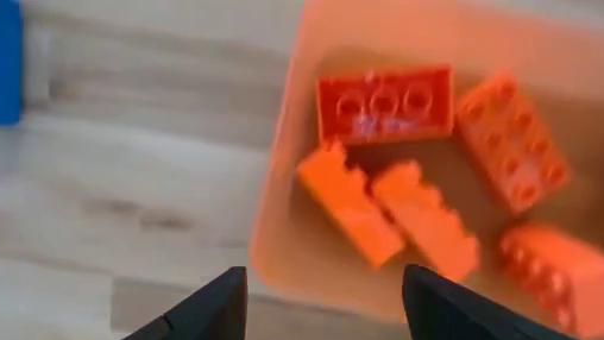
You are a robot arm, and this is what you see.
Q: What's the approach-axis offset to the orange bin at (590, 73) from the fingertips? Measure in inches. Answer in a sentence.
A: Depth-wise, along the approach, the orange bin at (590, 73) lies in front of the fingers by 4.4 in.
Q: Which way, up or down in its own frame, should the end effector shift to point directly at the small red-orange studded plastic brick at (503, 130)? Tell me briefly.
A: It's up in the gripper's frame.
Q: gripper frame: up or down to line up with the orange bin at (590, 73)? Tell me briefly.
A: Move the gripper up.
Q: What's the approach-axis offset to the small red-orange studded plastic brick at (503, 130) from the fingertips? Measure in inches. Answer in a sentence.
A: Depth-wise, along the approach, the small red-orange studded plastic brick at (503, 130) lies in front of the fingers by 3.5 in.
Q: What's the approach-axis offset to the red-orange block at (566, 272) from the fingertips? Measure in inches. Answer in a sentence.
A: Depth-wise, along the approach, the red-orange block at (566, 272) lies in front of the fingers by 1.9 in.
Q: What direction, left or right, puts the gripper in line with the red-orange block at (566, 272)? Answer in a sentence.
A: In this image, the red-orange block at (566, 272) sits on the gripper's right.
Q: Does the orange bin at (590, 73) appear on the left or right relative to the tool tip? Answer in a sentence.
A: Relative to my fingers, the orange bin at (590, 73) is on my right.
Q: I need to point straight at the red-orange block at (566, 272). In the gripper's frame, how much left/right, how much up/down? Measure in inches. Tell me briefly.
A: The gripper should go 4.2 in right and 1.0 in down.
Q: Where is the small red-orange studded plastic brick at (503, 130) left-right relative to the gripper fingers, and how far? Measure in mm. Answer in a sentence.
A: The TCP must translate sideways to align with the small red-orange studded plastic brick at (503, 130), by 90 mm right.
